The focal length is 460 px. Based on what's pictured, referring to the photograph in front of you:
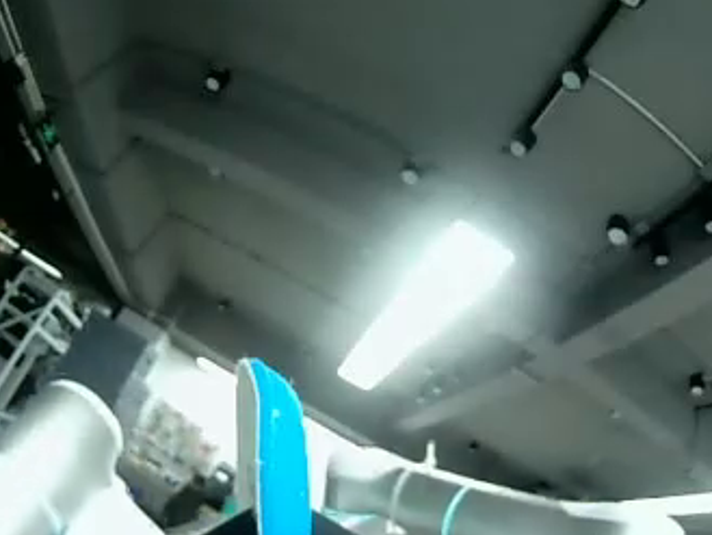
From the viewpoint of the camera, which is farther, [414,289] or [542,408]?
[542,408]

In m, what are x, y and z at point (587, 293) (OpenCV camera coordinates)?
(1.407, 0.097, 2.524)

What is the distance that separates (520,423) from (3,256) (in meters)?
5.229

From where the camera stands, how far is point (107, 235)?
378.7cm

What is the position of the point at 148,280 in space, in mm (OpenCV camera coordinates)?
(-2182, 88, 4504)

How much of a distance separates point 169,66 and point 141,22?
0.363 metres

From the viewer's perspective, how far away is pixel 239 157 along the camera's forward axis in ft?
9.373

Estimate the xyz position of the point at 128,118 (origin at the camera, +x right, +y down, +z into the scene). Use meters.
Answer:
(-1.560, -1.144, 2.889)

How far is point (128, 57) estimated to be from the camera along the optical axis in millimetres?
2633

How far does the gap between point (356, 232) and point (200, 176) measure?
1327 mm

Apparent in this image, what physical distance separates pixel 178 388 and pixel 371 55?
442.6cm

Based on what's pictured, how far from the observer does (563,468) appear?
419.8cm

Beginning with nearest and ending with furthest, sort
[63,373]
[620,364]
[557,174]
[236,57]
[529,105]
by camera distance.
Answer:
[63,373] → [529,105] → [557,174] → [236,57] → [620,364]

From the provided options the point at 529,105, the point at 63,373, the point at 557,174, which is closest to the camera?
the point at 63,373

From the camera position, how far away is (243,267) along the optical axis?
417.8cm

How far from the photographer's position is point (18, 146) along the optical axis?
10.314 ft

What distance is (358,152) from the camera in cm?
260.9

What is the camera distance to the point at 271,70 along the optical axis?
2.362 metres

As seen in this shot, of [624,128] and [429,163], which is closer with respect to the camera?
[624,128]

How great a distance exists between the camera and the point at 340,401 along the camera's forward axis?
5.112 m

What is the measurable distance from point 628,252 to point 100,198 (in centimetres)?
373.4

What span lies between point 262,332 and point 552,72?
162.30 inches

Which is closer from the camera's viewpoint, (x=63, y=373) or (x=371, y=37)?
(x=63, y=373)
